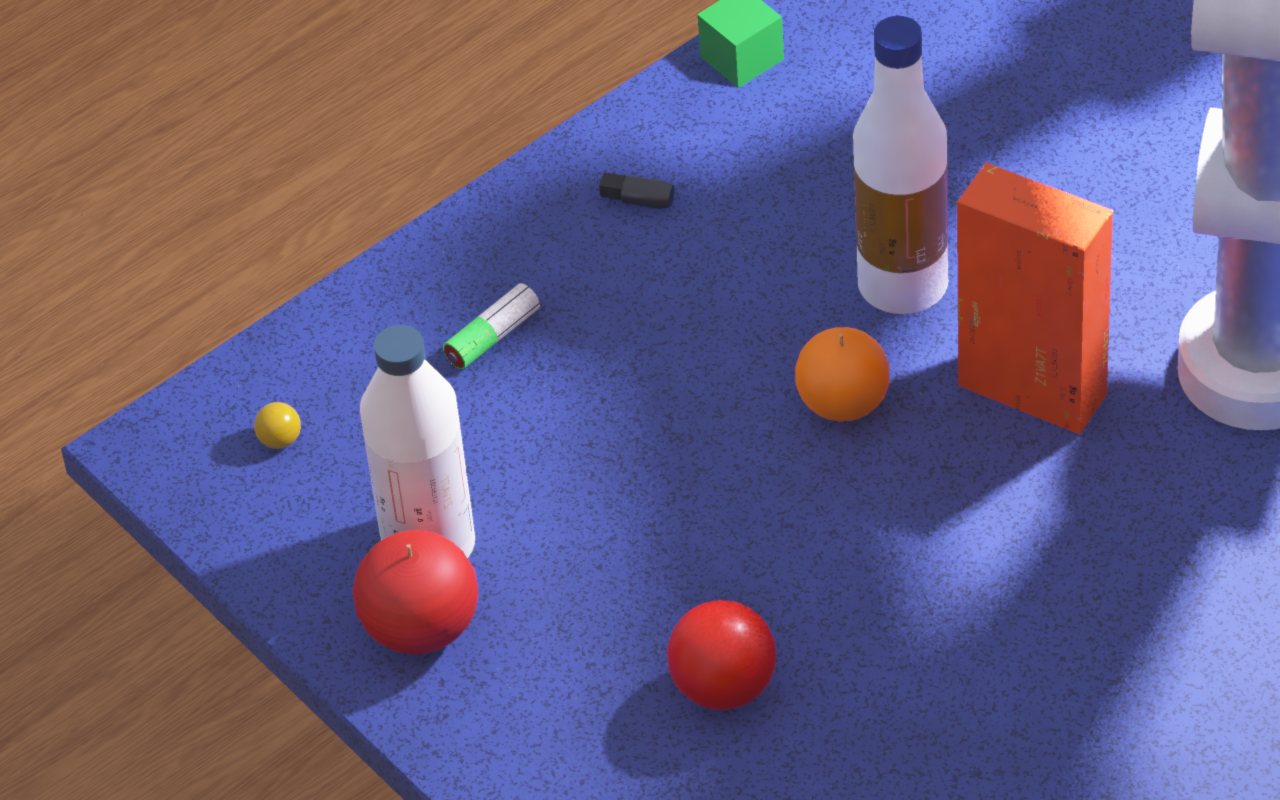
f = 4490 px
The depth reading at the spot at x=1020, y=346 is 285 cm.
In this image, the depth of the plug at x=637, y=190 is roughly 302 cm.
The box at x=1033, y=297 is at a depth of 281 cm.
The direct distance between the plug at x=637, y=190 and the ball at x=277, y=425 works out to 31 cm.
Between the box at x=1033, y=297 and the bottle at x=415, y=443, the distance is 40 cm.
